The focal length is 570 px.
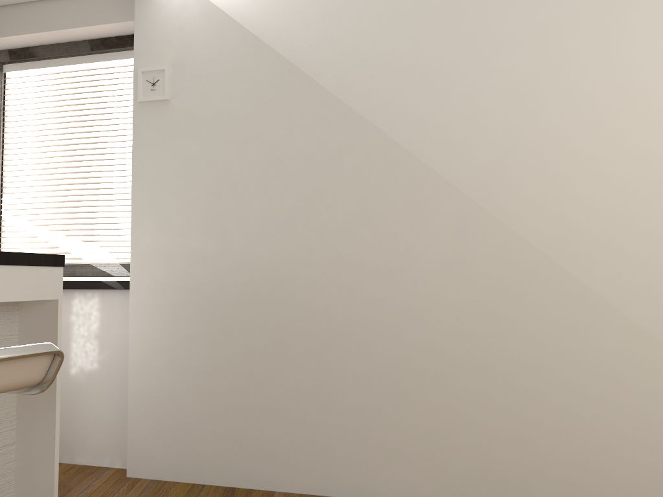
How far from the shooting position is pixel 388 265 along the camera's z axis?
2693 mm

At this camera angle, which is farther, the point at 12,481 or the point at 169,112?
the point at 169,112

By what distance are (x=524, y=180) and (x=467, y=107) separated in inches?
16.8

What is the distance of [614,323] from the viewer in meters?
2.44

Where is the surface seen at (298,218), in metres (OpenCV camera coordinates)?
(-0.16, -0.15, 2.81)

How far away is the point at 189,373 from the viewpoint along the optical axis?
9.57ft

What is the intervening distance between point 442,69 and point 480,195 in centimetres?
62

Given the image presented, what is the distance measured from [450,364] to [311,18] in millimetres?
1800

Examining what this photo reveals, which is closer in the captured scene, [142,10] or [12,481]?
[12,481]

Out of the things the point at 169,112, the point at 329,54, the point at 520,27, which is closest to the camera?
the point at 520,27

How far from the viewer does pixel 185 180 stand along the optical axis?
298 centimetres

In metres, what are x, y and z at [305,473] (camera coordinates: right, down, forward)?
(-0.13, 1.07, 2.74)

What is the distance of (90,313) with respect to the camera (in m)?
3.21

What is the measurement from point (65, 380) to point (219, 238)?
1259 millimetres

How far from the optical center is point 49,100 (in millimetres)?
3587

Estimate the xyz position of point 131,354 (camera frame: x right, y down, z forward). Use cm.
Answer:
(-105, 55, 300)

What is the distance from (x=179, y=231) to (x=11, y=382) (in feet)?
5.05

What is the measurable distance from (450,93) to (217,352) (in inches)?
66.6

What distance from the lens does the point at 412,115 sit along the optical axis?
2699mm

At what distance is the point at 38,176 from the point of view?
11.2m

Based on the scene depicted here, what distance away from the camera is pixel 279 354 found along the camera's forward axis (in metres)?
2.80

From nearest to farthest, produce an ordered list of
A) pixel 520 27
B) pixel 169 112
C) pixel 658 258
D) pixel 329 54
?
pixel 658 258, pixel 520 27, pixel 329 54, pixel 169 112
